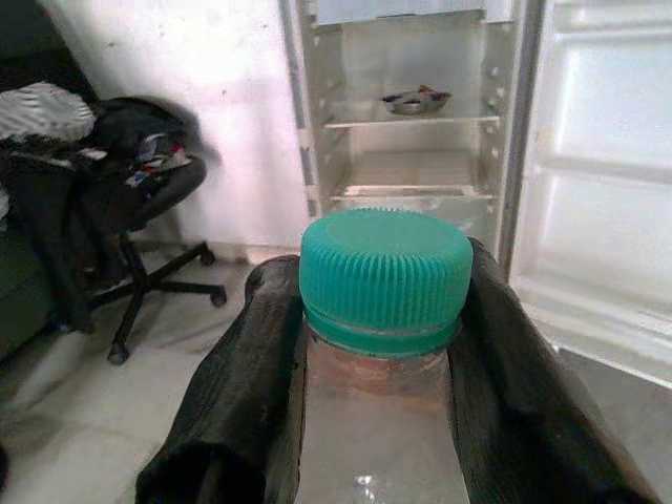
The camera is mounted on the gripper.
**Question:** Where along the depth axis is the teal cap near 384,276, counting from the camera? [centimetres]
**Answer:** The depth is 6.2 centimetres.

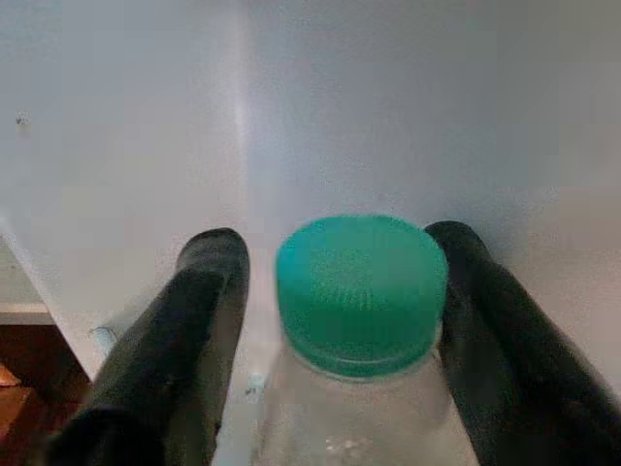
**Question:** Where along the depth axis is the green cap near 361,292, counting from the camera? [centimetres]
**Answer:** The depth is 6.7 centimetres.

